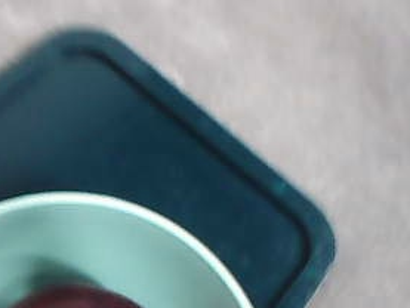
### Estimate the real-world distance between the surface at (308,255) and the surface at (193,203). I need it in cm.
5.5 cm.

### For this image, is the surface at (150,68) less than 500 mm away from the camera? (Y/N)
Y.

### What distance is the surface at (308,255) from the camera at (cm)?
29.4 cm.

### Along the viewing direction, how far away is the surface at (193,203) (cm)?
29.2 cm.

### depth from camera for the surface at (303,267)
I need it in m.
0.291 m.

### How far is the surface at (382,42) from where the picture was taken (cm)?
38.2 cm.

